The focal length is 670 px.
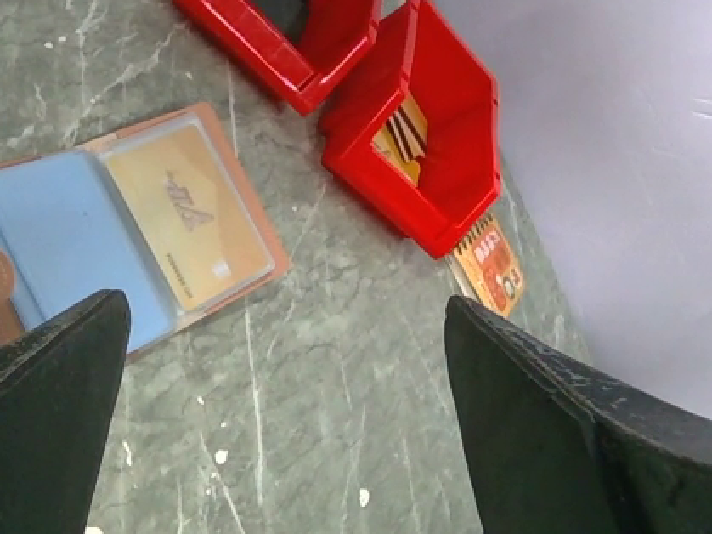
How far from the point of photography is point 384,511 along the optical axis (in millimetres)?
407

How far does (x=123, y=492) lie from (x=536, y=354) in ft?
0.76

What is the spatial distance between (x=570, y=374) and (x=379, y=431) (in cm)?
33.9

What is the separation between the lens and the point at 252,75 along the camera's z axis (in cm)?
44.8

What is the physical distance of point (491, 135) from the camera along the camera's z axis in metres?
0.53

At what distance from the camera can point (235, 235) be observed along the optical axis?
342 millimetres

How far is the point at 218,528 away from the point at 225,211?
0.15 meters

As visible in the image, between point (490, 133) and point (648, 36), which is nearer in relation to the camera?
point (490, 133)

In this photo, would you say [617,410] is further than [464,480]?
No

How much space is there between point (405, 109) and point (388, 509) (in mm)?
321

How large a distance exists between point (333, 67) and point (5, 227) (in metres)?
0.24

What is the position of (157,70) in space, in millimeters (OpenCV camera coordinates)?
(-118, -116, 379)

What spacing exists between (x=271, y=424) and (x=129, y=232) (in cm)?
12.9

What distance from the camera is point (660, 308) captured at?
2.448 ft

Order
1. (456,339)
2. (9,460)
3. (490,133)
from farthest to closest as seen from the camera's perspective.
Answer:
(490,133) → (456,339) → (9,460)

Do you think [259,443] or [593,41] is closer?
[259,443]

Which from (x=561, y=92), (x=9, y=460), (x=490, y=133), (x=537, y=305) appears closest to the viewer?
(x=9, y=460)

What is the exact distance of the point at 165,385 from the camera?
316 mm

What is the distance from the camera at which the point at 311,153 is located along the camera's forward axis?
1.547ft

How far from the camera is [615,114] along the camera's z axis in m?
0.73

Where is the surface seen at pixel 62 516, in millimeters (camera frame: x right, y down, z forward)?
(-49, 41, 108)

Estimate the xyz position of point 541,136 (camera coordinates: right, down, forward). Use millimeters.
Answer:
(209, -149, 772)

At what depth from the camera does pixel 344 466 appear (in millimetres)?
393
